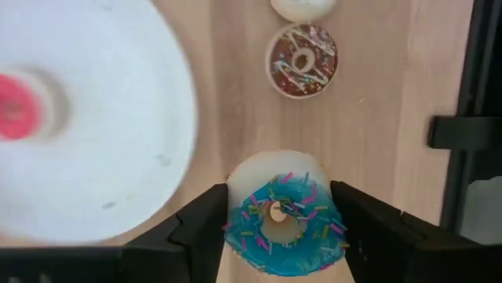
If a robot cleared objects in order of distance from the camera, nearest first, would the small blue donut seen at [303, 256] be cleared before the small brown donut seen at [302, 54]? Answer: Yes.
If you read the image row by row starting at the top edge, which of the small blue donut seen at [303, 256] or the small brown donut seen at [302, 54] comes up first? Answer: The small brown donut.
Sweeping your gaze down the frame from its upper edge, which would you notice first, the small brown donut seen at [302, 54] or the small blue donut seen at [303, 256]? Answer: The small brown donut.
